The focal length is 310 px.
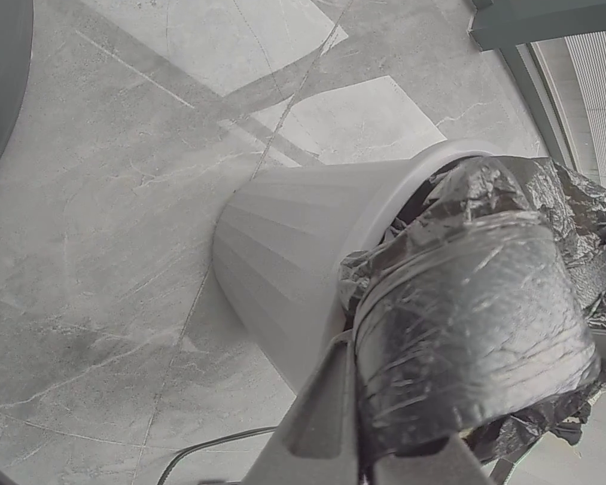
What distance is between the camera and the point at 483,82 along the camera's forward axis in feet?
1.79

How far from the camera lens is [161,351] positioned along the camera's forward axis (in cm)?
32.9

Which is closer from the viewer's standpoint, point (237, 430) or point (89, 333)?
point (89, 333)

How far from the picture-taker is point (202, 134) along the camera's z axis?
0.983ft

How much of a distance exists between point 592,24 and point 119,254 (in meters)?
0.79

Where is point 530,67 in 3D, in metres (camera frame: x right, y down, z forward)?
(0.586, -0.437, 0.577)

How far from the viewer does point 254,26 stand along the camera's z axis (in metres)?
0.29

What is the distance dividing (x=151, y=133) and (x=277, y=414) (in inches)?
15.47

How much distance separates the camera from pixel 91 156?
0.25m

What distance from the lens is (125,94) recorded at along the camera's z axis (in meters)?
0.25

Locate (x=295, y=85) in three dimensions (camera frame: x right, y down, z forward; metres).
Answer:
(-0.013, -0.184, 0.337)

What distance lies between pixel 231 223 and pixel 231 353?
0.18 metres

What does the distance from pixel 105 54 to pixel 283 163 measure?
219 millimetres

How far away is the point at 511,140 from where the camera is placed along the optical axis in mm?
657

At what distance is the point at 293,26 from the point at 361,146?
0.602 ft

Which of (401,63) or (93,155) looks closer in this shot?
(93,155)

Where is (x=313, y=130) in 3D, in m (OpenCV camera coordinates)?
(0.010, -0.137, 0.365)

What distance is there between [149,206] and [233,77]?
0.515 ft

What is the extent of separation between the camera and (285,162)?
35.6 centimetres

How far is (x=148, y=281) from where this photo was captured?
30.7 cm
